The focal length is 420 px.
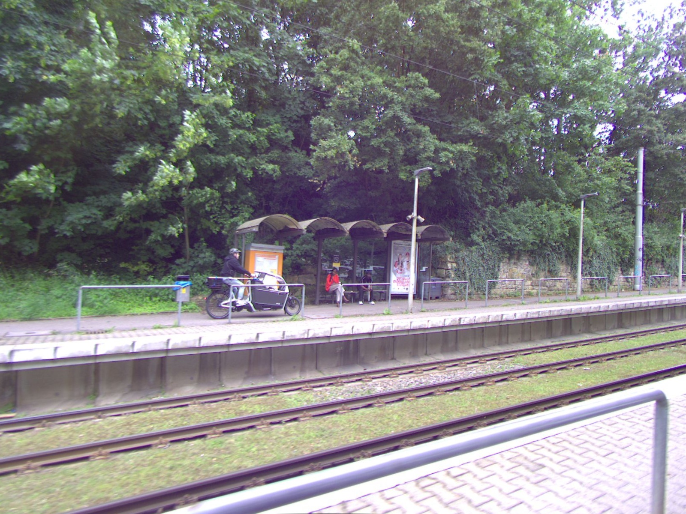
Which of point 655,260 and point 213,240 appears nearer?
point 213,240

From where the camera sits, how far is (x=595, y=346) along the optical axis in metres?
12.9

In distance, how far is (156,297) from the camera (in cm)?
1297

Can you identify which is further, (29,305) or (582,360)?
(582,360)

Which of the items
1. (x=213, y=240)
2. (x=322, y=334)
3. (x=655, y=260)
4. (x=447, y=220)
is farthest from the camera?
(x=655, y=260)

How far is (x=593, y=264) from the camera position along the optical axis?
22545 mm

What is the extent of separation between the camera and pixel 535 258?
65.7 ft

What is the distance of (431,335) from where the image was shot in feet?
41.1

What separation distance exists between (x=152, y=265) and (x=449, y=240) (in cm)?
1160

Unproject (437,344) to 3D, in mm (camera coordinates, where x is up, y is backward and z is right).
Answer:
(-2513, -12640, 2802)

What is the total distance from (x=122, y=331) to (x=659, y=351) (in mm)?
13920

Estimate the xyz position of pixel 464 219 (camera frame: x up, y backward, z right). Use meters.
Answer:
(1.74, -20.55, 5.83)

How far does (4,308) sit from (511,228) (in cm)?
1805

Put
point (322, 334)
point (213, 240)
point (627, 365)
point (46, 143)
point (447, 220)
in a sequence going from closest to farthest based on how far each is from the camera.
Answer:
point (322, 334) → point (627, 365) → point (46, 143) → point (213, 240) → point (447, 220)

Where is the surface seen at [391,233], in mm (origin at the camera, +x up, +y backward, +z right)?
(863, -16013, 1815)

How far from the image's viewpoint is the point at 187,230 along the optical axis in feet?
50.6

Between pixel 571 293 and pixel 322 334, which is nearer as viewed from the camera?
pixel 322 334

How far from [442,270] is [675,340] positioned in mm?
7787

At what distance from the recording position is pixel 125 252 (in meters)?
15.9

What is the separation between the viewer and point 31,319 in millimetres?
9446

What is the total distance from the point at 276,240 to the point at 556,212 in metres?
14.0

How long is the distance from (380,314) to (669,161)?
2374 centimetres

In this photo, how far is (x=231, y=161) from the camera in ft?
43.5
